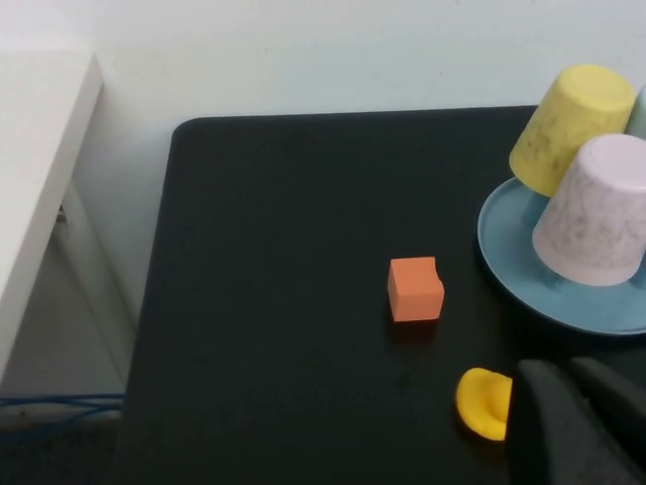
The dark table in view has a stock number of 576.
does the camera sit more than 1100 mm from the point at x=449, y=54
Answer yes or no. -> no
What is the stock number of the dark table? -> The dark table's stock number is 576.
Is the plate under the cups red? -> No, it isn't.
What is the Euclidean distance between the point at x=277, y=156 and the duck seen at x=483, y=403? Use mm. -> The point at x=277, y=156 and the duck seen at x=483, y=403 sit about 381 mm from each other.
How far is the point at x=277, y=156 from me, looking through this camera? Use mm. -> Along the camera's viewing axis, the point at x=277, y=156 is 720 mm out.
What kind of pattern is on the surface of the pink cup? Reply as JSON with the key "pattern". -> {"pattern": "marbled"}
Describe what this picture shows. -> A dark table against a pale wall holds a small orange block, a yellow object partly hidden by a dark gripper, and a blue plate with upside-down cups.
